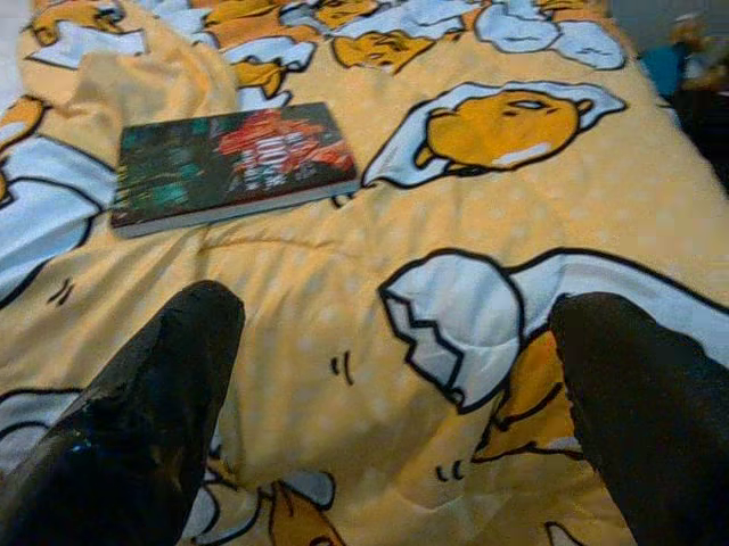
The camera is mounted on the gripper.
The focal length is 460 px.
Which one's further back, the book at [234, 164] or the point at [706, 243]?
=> The book at [234, 164]
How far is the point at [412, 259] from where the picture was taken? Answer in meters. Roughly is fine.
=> 0.34 m
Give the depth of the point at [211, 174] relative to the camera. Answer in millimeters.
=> 391 mm
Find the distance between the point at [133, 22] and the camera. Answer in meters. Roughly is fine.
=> 0.57 m
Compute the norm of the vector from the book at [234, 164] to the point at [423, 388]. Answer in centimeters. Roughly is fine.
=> 25 cm
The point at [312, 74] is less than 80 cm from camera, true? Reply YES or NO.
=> YES
